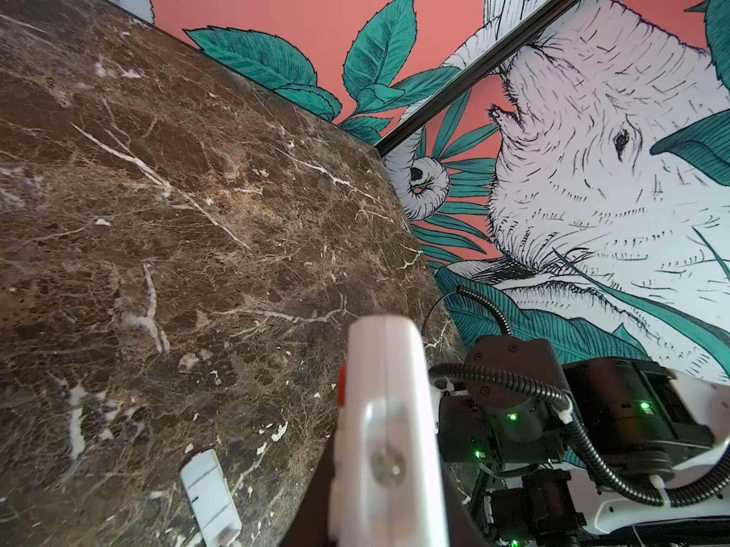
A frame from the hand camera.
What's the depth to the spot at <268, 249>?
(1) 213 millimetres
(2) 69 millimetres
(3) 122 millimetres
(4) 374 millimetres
4
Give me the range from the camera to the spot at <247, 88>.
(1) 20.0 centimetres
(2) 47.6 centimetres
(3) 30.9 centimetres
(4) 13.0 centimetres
2
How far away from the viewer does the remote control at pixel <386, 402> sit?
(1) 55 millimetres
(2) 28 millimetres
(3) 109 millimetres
1
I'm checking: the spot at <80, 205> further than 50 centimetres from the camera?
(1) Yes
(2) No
2
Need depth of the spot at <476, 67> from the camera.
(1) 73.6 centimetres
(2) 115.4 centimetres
1
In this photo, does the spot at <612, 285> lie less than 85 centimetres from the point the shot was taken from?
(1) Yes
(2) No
1
